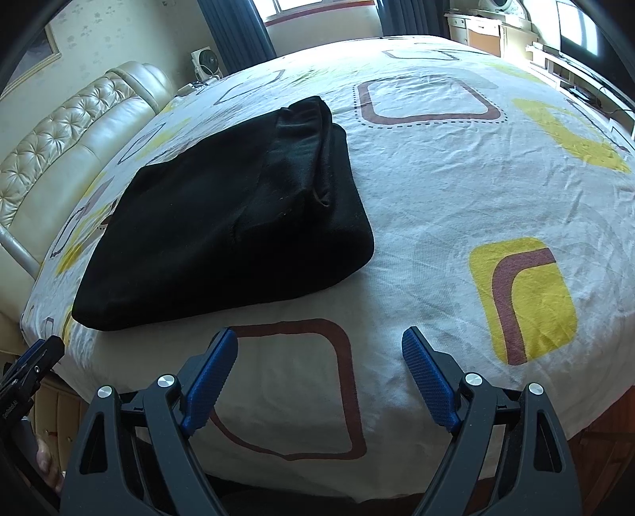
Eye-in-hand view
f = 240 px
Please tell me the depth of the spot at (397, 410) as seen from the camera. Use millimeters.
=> 103 mm
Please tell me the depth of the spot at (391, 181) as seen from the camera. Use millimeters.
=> 195 mm
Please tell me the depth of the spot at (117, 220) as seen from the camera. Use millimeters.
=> 208 mm
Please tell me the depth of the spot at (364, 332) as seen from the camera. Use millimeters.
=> 130 mm
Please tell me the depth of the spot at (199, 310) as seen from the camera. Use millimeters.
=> 154 mm
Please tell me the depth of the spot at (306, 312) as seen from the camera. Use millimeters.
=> 146 mm
